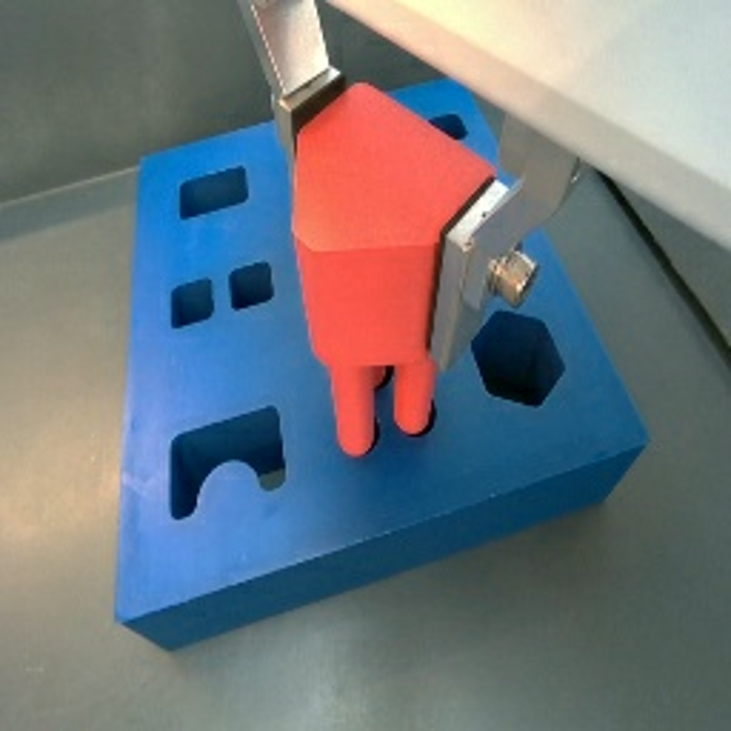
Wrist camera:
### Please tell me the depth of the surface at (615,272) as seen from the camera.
Close to 30 cm.

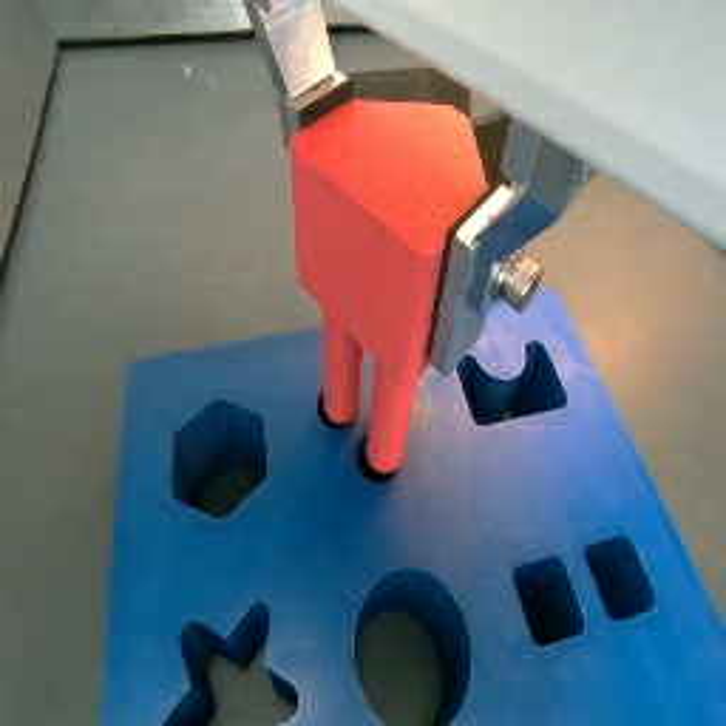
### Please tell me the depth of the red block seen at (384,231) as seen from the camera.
Close to 11 cm.

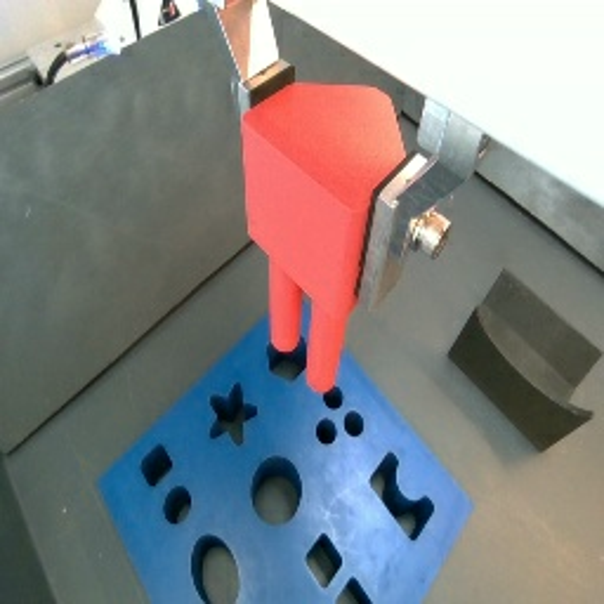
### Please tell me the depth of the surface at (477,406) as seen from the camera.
Close to 41 cm.

